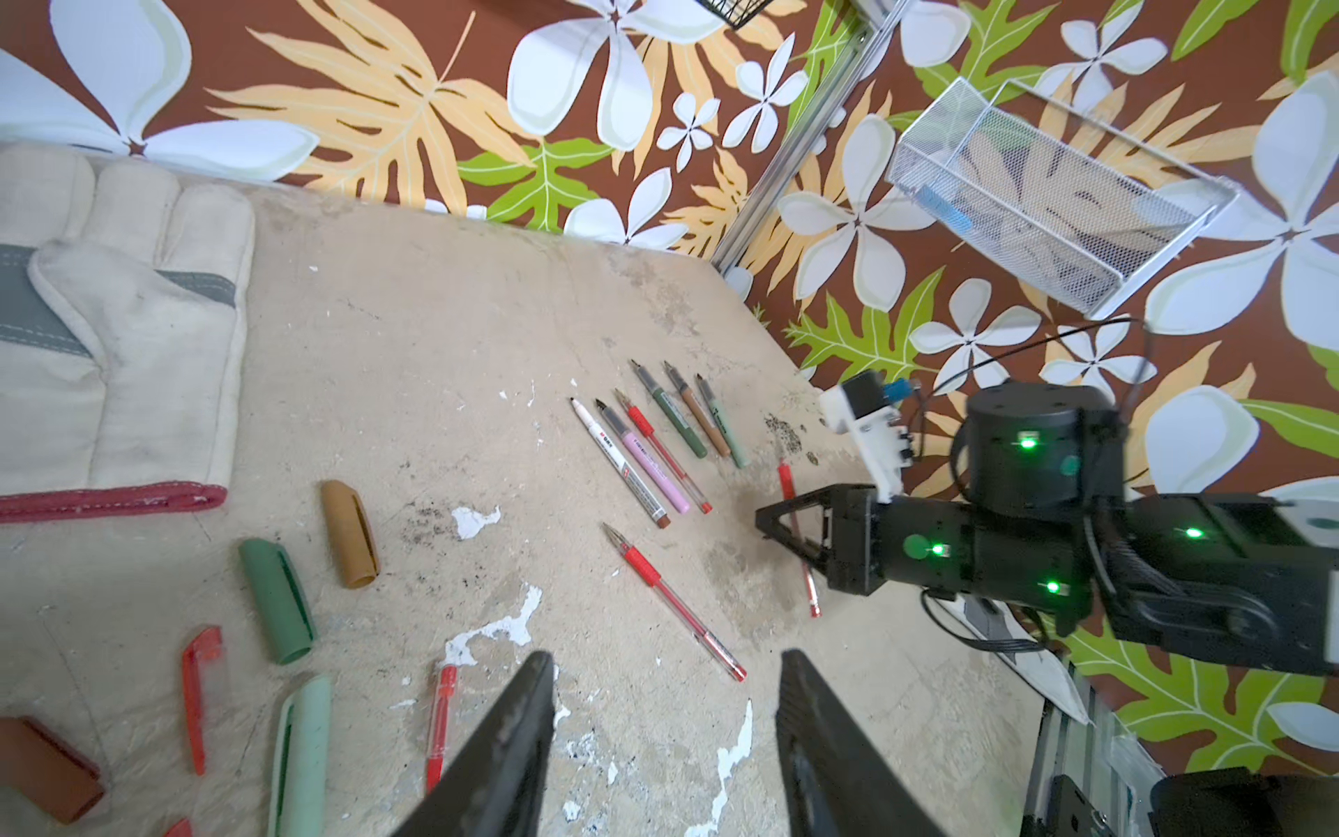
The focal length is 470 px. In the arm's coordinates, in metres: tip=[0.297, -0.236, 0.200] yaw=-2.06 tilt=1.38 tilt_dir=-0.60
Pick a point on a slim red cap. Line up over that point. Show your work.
Slim red cap: at (443, 725)
Going straight down, the gripper lands: below the picture
Offset right in the picture ≈ -0.018 m
Offset up in the picture ≈ 0.042 m
Picture right, in the arm's axes = (cos(yaw), sin(yaw)) = (cos(-2.06), sin(-2.06)) = (-0.470, -0.883)
Picture up, in the arm's axes = (-sin(yaw), cos(yaw)) = (0.883, -0.470)
Move = offset right × picture right + offset up × picture up = -0.018 × (-0.470, -0.883) + 0.042 × (0.883, -0.470) = (0.046, -0.004) m
Goal = tip + move = (0.297, -0.236) + (0.046, -0.004) = (0.343, -0.240) m
Distance to move = √(0.046² + (-0.004)²) = 0.046 m
Lined up before the move (within 0.02 m)? 0.046 ≥ 0.02, so no
